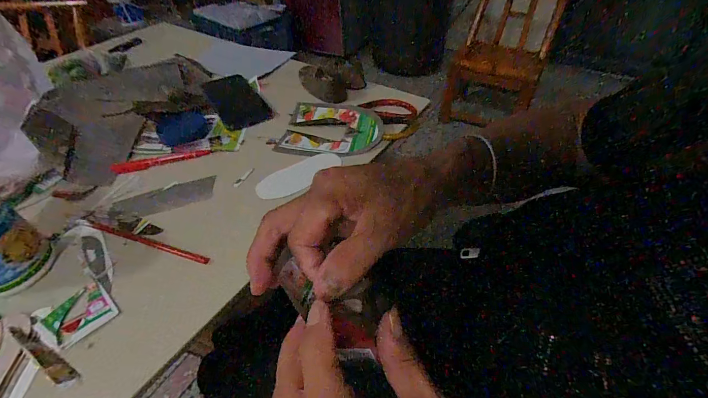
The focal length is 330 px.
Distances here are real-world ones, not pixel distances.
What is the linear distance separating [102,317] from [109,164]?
0.23 m

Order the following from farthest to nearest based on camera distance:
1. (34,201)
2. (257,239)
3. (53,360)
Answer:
(34,201) > (53,360) > (257,239)

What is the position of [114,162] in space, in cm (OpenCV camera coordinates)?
(-32.8, -5.0, 45.8)

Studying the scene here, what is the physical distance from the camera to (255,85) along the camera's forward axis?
2.007 feet

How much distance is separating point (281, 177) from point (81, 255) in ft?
0.76

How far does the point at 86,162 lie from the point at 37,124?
3.12 inches

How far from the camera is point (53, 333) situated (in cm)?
30.3

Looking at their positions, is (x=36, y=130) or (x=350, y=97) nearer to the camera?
(x=36, y=130)

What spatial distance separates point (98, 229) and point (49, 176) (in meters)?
0.14

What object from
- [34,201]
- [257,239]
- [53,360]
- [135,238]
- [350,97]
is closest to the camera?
[257,239]

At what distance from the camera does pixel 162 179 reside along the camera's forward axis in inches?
17.64

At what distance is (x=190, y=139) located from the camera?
50.5 centimetres

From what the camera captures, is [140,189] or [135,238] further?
[140,189]

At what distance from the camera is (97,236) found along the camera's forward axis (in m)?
0.38

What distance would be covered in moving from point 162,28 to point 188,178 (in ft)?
1.81

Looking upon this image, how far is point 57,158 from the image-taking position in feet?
1.45

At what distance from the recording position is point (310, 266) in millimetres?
214

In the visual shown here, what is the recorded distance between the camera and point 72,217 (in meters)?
0.40

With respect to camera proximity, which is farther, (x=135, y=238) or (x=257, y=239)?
(x=135, y=238)

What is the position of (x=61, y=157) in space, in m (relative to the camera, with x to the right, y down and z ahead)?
(-0.388, -0.056, 0.443)

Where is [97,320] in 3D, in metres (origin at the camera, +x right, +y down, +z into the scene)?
(-0.238, 0.112, 0.310)

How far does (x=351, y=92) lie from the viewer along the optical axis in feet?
2.01

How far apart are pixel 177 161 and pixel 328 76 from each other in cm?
28.2
